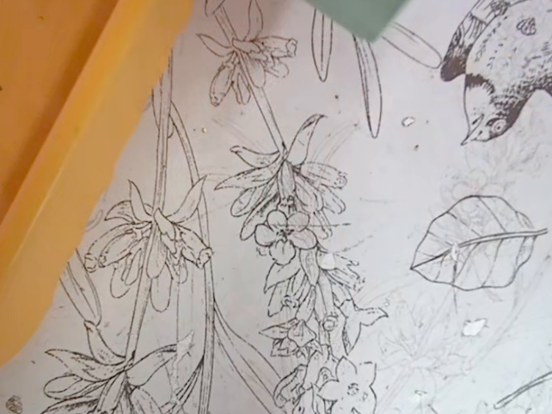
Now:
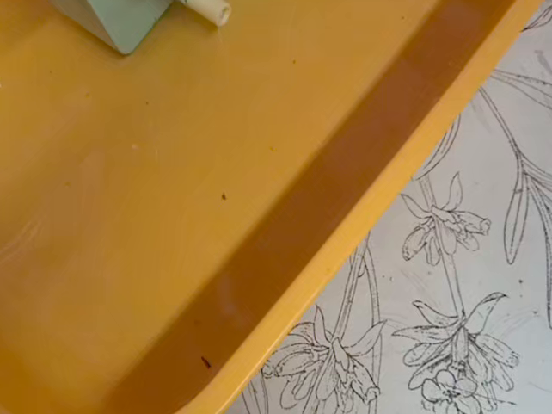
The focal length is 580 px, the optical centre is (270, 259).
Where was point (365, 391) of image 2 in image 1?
[197, 255]
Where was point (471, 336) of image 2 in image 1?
[295, 167]
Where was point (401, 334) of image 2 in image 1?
[223, 186]
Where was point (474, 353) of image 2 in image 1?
[301, 184]
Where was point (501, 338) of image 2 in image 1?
[326, 161]
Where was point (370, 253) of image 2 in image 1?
[175, 108]
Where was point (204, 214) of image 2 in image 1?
out of view
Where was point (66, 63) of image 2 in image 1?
out of view
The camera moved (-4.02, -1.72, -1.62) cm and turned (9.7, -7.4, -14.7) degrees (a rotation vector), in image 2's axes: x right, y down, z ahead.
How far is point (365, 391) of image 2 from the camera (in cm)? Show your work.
Same point in image 1: (197, 255)
Lens distortion: small, but non-square pixels can throw off triangulation
Depth ≈ 22.5 cm
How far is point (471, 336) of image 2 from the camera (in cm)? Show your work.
Same point in image 1: (295, 167)
Lens distortion: small, but non-square pixels can throw off triangulation
Depth ≈ 23.0 cm
